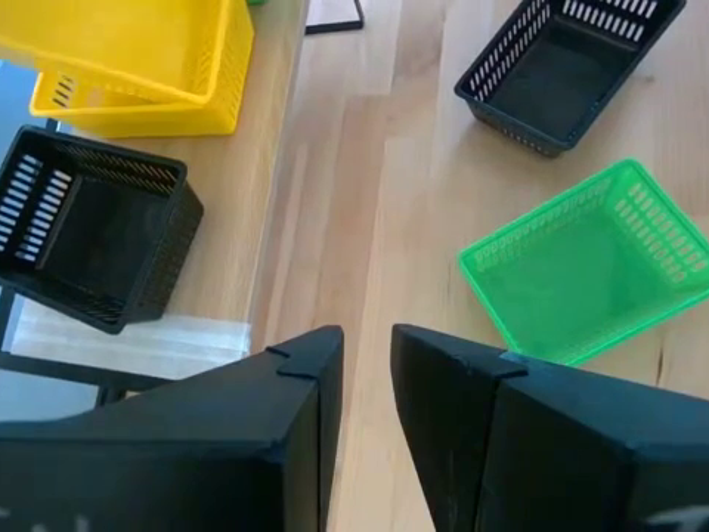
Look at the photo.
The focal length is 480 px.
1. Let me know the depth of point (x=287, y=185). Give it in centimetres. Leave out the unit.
50.9
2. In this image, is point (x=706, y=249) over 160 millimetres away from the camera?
yes
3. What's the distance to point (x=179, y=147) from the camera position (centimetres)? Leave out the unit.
35.8
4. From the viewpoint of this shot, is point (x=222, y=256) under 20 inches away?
yes
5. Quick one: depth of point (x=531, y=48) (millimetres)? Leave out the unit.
483
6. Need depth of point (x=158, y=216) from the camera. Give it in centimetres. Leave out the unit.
35.1
